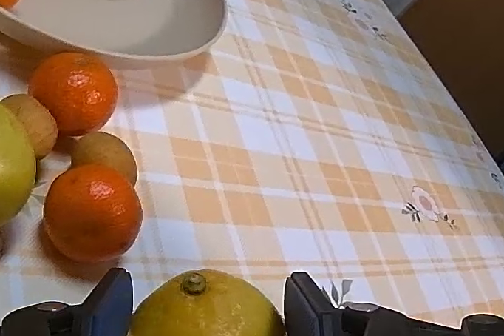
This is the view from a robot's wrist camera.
the orange @ (91, 207) how wide
Measure in inches.
Answer:
1.4
Estimate depth: the white plate. Measure in inches.
Answer:
13.1
What's the camera depth reading for the orange @ (91, 207)? Measure in inches.
Answer:
7.3
Distance from the white plate @ (161, 10) to the orange @ (91, 207)? Measure in inches.
Answer:
7.2
